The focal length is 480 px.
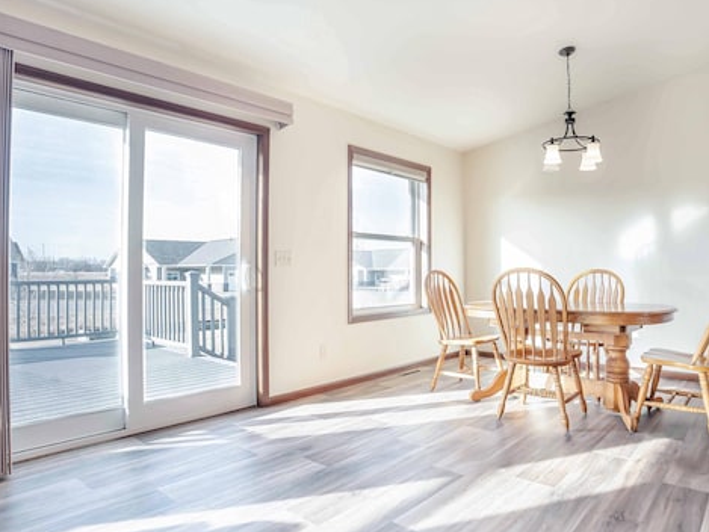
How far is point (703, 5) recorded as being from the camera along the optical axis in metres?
3.21

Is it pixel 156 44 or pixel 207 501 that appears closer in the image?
pixel 207 501

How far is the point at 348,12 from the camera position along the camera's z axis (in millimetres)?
2880

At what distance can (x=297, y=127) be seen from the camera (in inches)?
147

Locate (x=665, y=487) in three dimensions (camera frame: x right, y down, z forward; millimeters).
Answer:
(1366, 972, 2003)

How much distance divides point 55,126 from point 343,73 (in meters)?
1.88

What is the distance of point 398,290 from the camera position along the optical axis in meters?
4.81

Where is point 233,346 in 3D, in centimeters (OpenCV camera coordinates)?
(-85, 58, 339)

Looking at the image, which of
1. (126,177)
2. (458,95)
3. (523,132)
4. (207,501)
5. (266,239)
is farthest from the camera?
(523,132)

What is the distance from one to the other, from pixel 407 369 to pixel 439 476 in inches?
95.5

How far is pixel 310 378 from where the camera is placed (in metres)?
3.77

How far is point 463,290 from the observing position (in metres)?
5.56

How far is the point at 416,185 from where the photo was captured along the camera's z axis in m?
5.00

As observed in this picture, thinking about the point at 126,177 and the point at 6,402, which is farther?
the point at 126,177

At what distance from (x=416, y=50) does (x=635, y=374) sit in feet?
11.1

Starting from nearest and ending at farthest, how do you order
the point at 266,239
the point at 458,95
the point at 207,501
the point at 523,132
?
the point at 207,501, the point at 266,239, the point at 458,95, the point at 523,132

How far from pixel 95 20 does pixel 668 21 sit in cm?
367

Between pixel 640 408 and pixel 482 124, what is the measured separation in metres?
3.11

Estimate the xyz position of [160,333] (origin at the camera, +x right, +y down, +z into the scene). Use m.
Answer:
(-1.20, 0.43, 3.02)

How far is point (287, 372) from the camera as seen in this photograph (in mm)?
3609

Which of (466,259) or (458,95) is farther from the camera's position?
(466,259)

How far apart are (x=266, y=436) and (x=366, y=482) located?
88cm

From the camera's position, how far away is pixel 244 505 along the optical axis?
1.95 meters
